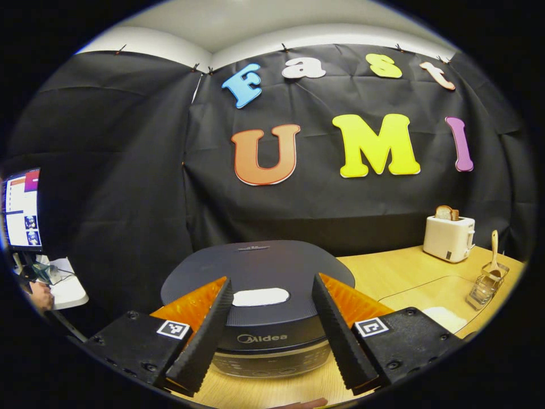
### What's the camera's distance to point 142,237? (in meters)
0.635 m

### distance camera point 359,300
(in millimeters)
92 mm

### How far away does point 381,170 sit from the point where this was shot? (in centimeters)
56.0 cm

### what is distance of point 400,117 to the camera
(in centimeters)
49.9 cm

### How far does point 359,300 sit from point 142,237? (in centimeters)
84.2 cm

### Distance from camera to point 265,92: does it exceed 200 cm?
no

